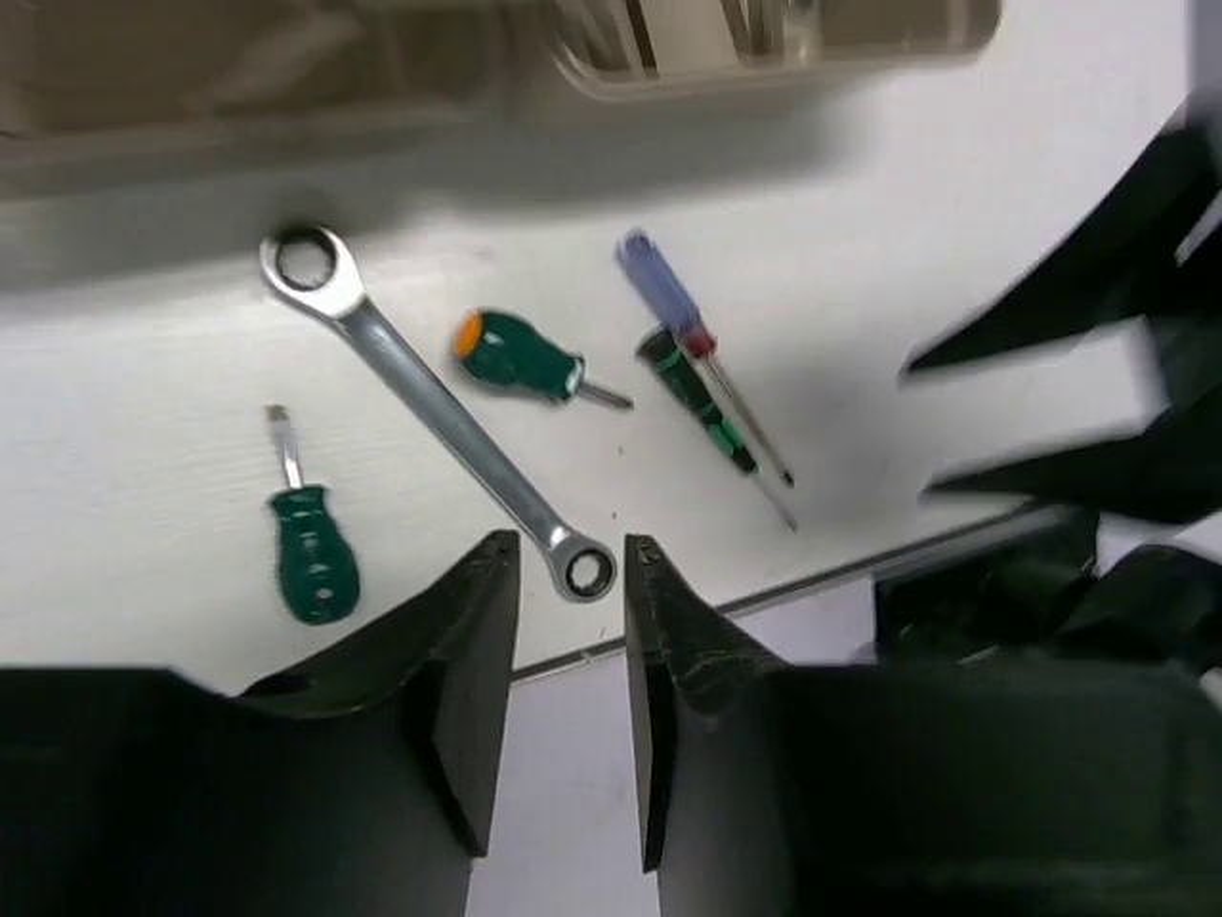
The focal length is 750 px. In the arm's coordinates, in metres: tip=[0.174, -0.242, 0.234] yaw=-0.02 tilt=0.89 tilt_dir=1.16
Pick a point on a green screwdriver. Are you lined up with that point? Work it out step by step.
Green screwdriver: pixel (316, 564)
Spot straight below the gripper: (386, 464)
Error right in the image ~ -0.035 m
Error up in the image ~ -0.040 m
Image right, in the arm's axes = (cos(yaw), sin(yaw)) = (cos(-0.02), sin(-0.02)) = (1.000, -0.020)
Image up, in the arm's axes = (-sin(yaw), cos(yaw)) = (0.020, 1.000)
Move = error right * image right + error up * image up = -0.035 * (1.000, -0.020) + (-0.040) * (0.020, 1.000) = (-0.036, -0.039) m
Goal = tip + move = (0.174, -0.242) + (-0.036, -0.039) = (0.138, -0.281) m
Distance to move = sqrt((-0.036)**2 + (-0.039)**2) = 0.053 m
Lined up (within 0.02 m)? 0.053 >= 0.02, so no
